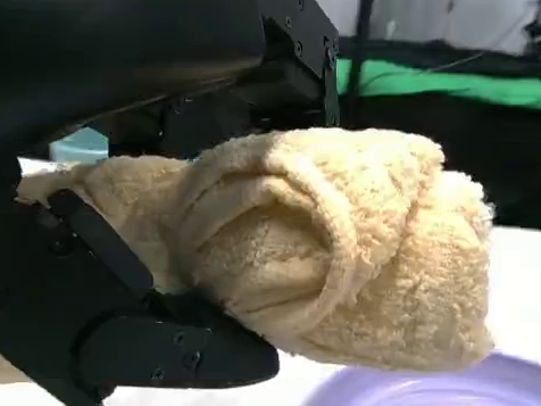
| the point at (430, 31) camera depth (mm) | 1271 |
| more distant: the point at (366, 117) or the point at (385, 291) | point at (366, 117) |
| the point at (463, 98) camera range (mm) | 667 |
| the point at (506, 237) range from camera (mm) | 442 |
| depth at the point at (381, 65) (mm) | 767 |
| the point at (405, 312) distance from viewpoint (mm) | 102 |
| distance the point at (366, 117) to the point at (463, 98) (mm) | 147 |
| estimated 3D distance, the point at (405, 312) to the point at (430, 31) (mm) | 1353 |
